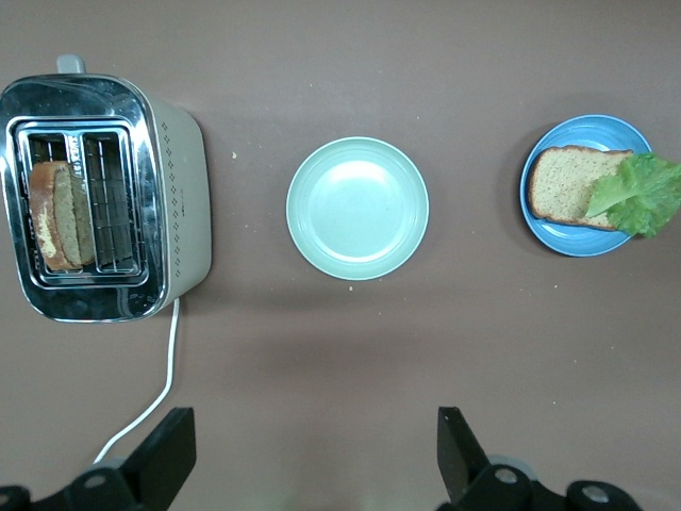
If a pan meant to centre the toaster went the right way but far too far, which edge of the view would the toaster drift toward, left or right? Answer: right
Which side of centre, left or right, is the only one the toaster is absent from? Answer: right
